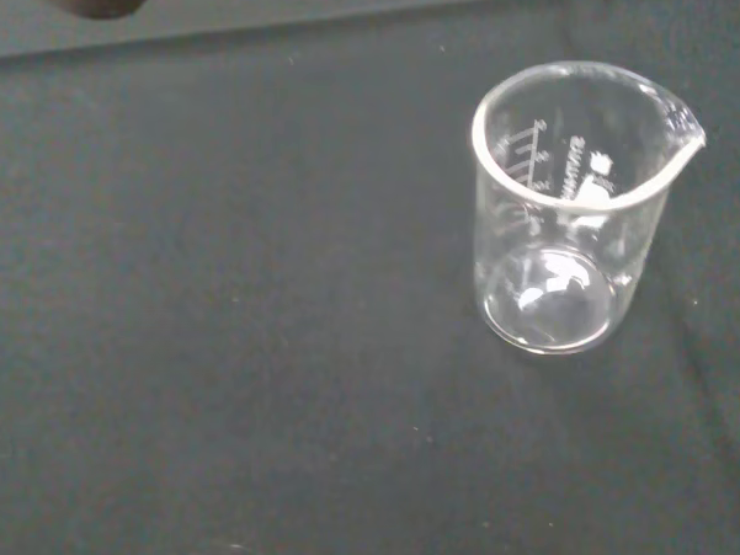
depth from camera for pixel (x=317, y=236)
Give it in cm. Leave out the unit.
35.6
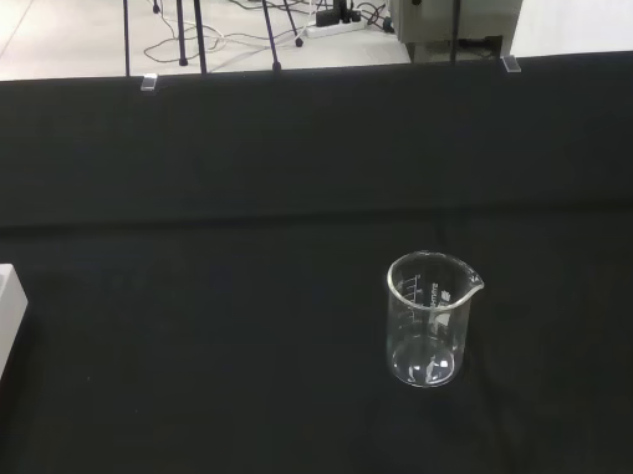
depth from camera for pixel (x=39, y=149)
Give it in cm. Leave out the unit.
90.9
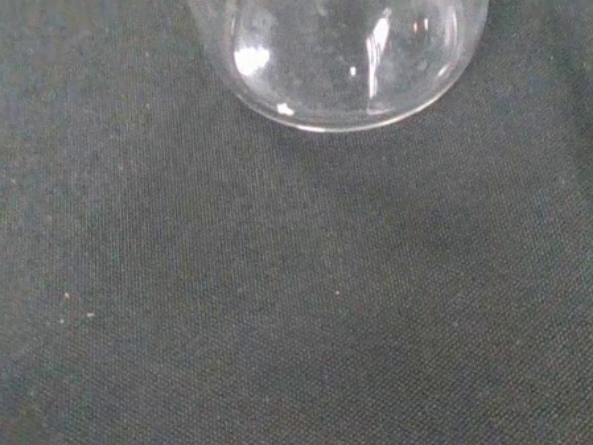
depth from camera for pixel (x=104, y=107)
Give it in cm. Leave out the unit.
18.5
